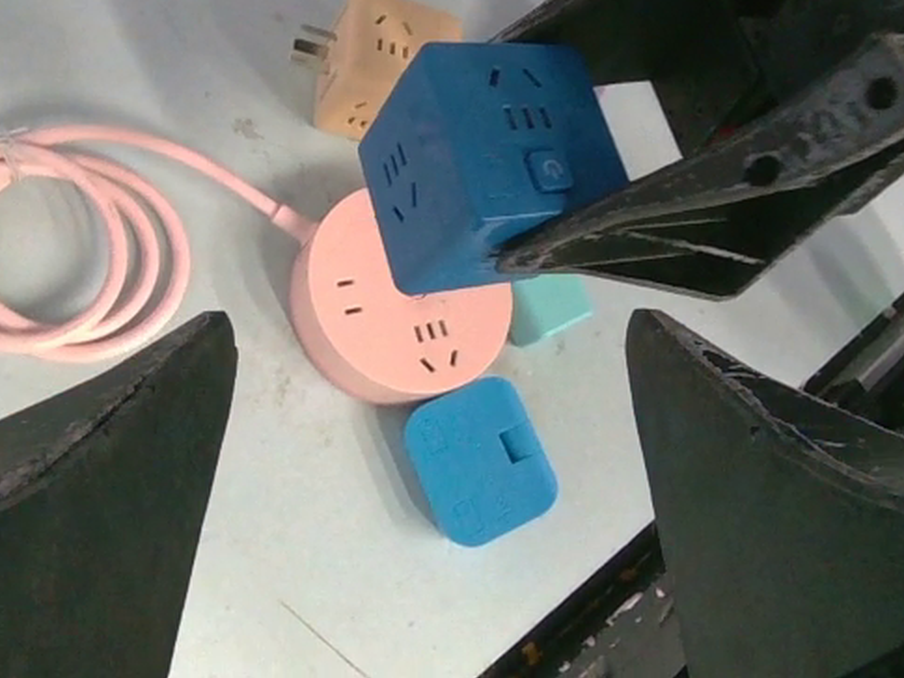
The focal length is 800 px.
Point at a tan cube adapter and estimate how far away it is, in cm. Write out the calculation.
Location: (388, 27)
Edges: (315, 101), (414, 2)
Apparent size = sqrt((414 - 315)^2 + (101 - 2)^2) = 140 px
Physical size: about 6.7 cm
Distance = focal length * physical size / apparent size = 800 * 6.7 / 140 = 38.3 cm
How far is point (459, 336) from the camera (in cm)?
36.2
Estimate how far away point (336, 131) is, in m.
0.400
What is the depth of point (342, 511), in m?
0.340
